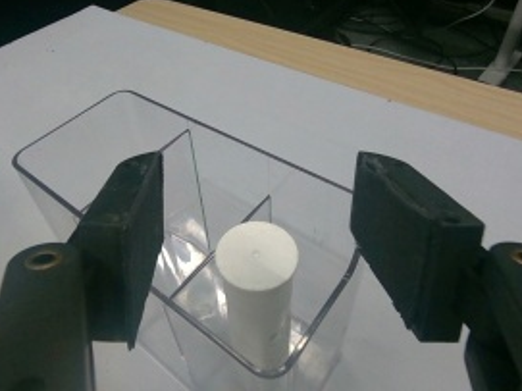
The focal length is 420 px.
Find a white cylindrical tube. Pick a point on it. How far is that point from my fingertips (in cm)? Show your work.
Where the fingertips would meet: pixel (253, 191), depth ≈ 11.2 cm
White cylindrical tube: pixel (257, 251), depth ≈ 13.3 cm
Forward = object depth - fingertip depth = 13.3 - 11.2 = 2.1 cm
Right of the fingertips ≈ 0.3 cm
Down from the fingertips ≈ 2.1 cm
Distance = √(forward² + right² + down²) = √(2.1² + 0.3² + 2.1²) = 3.0 cm
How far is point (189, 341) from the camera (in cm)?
13.8
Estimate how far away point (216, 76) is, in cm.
39.6
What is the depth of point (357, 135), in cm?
31.0
